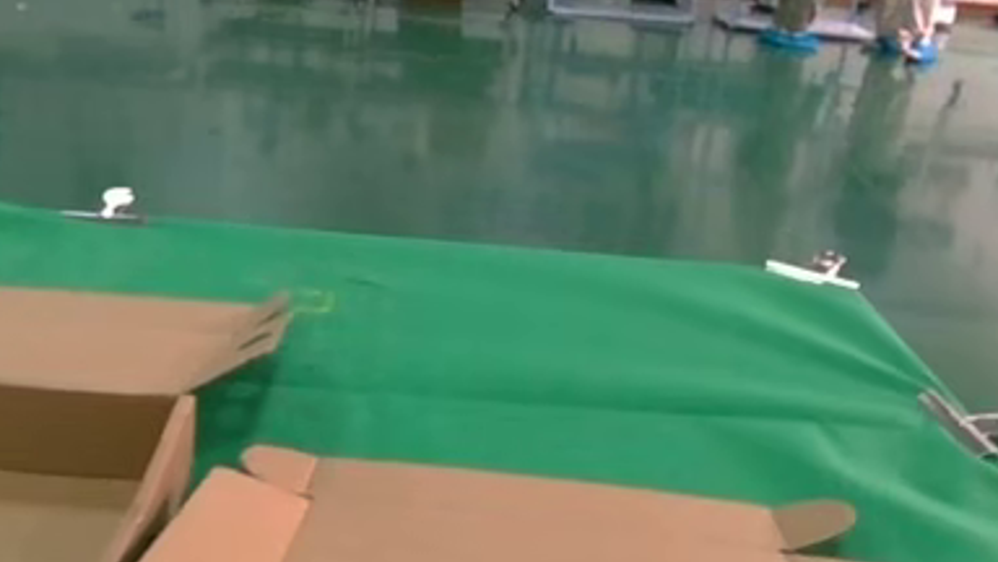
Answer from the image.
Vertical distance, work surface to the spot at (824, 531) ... 17 millimeters
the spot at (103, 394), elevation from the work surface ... 48 millimeters
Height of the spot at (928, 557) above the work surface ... 0 millimeters
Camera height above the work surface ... 311 millimeters
